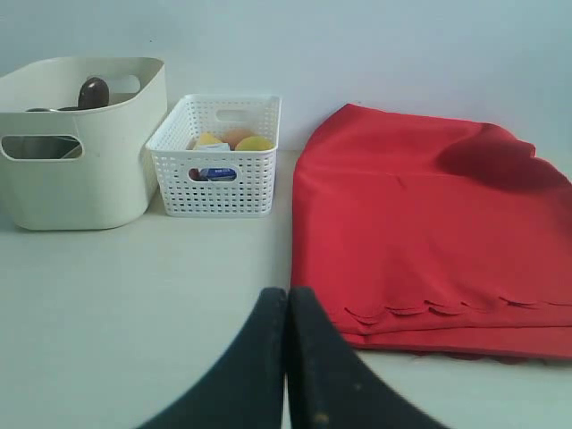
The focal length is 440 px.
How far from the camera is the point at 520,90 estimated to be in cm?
63.4

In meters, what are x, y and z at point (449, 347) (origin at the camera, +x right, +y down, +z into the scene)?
(0.127, 0.115, 0.342)

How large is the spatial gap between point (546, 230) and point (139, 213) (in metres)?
0.45

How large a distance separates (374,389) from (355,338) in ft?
0.97

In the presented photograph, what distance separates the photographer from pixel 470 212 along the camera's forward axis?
51.3 cm

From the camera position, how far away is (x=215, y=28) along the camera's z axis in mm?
605

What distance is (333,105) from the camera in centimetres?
65.8

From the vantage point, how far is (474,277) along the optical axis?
40.9 centimetres

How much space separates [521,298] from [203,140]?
0.43 meters

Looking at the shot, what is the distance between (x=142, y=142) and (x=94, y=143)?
60mm

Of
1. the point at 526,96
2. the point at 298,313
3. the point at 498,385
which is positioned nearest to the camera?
the point at 298,313

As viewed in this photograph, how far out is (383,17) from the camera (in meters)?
0.59

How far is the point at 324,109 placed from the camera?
0.66 meters

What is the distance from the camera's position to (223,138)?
2.171 ft

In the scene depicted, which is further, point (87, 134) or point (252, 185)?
point (252, 185)

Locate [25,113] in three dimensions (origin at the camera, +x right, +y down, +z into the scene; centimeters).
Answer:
(-24.2, -7.8, 41.6)

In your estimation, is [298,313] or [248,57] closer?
[298,313]

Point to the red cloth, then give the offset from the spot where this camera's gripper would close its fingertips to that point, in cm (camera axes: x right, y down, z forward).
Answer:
(429, 233), offset (15.4, 0.5, 35.2)
